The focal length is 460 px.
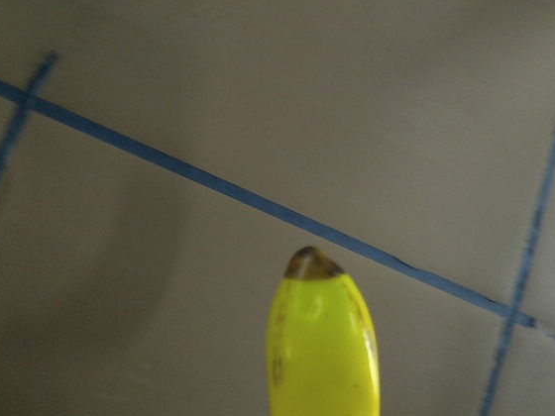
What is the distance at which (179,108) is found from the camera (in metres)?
0.341

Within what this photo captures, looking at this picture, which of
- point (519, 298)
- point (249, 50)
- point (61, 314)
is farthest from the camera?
point (519, 298)

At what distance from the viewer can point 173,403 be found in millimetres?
326

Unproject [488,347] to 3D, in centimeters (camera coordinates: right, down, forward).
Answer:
(17.3, 11.5, 37.5)

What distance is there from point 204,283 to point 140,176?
90 millimetres

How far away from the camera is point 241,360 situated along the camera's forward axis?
33.7 cm

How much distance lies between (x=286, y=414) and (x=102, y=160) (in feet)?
0.829

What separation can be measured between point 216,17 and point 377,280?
0.238 m

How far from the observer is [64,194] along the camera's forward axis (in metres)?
0.322

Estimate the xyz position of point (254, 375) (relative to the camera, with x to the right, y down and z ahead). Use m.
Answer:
(-0.017, 0.123, 0.338)

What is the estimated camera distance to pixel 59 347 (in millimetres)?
315

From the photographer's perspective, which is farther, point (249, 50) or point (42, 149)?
point (249, 50)

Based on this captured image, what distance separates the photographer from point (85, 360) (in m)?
0.317

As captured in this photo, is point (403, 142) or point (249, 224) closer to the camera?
point (249, 224)

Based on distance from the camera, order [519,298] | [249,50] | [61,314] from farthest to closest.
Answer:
[519,298] → [249,50] → [61,314]

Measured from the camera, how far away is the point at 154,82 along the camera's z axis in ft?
1.112

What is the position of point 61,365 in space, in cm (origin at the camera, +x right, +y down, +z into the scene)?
(-14.5, 10.7, 31.4)

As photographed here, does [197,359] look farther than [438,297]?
No

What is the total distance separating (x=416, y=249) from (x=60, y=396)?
28.0cm

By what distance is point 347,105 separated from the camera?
367 mm

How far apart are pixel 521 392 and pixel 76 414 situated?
34.5cm

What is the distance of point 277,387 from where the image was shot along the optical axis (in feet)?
0.430

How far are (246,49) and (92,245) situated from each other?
18.3 centimetres
